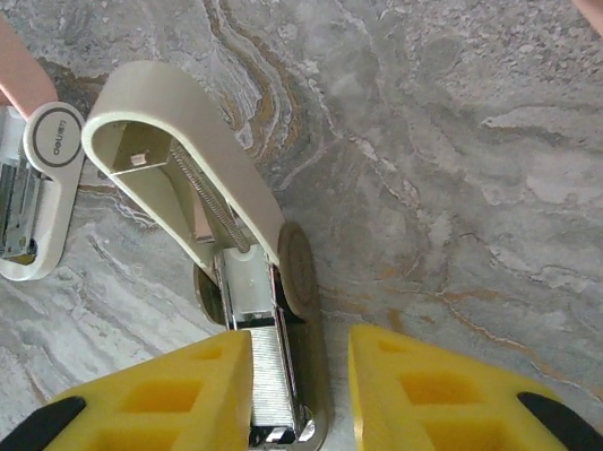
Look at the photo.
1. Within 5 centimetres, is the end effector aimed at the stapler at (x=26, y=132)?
No.
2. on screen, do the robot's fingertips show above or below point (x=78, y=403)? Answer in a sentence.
The robot's fingertips appear above point (x=78, y=403) in the image.
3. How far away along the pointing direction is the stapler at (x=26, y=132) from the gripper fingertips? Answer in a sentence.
The along-axis distance from the fingertips to the stapler at (x=26, y=132) works out to 0.067 metres.
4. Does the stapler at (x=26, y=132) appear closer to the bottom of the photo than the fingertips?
No.
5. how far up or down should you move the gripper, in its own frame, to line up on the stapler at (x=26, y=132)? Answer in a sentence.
The gripper's vertical error to the stapler at (x=26, y=132), expressed in its own frame, is 0.025 metres up.
